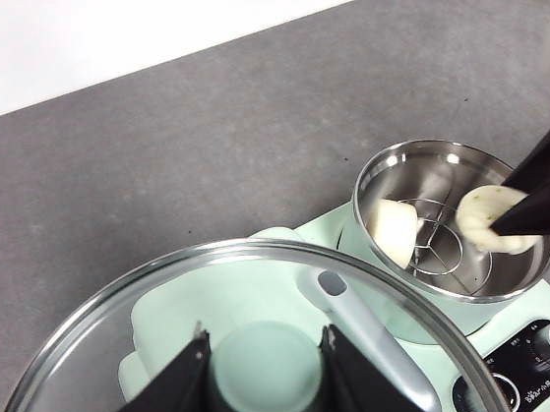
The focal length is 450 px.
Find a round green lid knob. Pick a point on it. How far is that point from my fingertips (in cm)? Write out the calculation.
Where the fingertips would meet: at (270, 343), depth ≈ 12.3 cm
Round green lid knob: at (267, 405), depth ≈ 9.3 cm
Forward = object depth - fingertip depth = 9.3 - 12.3 = -3.0 cm
Right of the fingertips ≈ -0.1 cm
Down from the fingertips ≈ 0.5 cm
Straight-line distance = √(forward² + right² + down²) = √((-3.0)² + (-0.1)² + 0.5²) = 3.0 cm
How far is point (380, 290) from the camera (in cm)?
18.0
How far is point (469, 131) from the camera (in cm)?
61.6
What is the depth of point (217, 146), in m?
0.57
